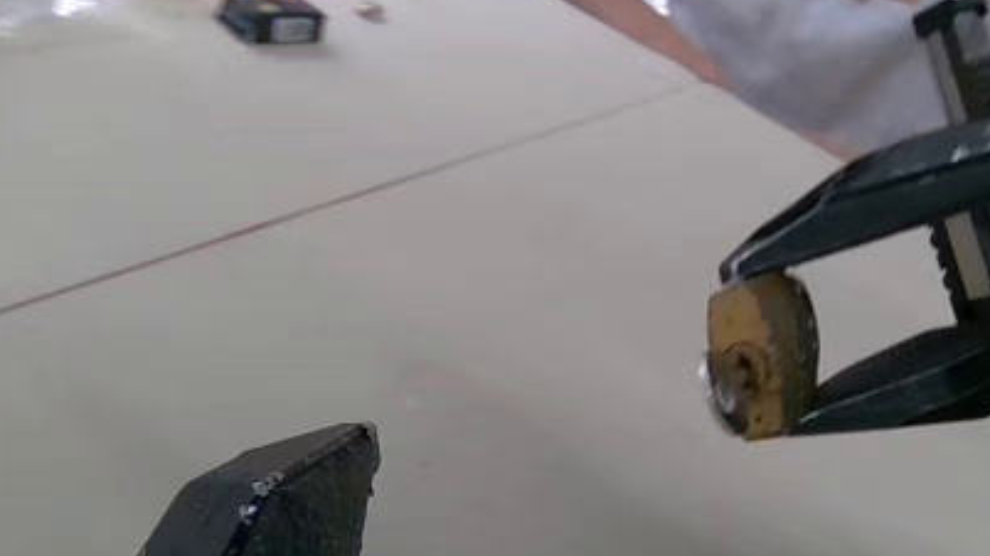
**Ignore everything else; how wide is the padlock at pixel column 764, row 353?**
Approximately 1.9 cm.

**The padlock at pixel column 764, row 353 is how far from the camera?**
Approximately 16.6 cm.

**Before I go further, how long is the padlock at pixel column 764, row 353?**
Approximately 2.9 cm.

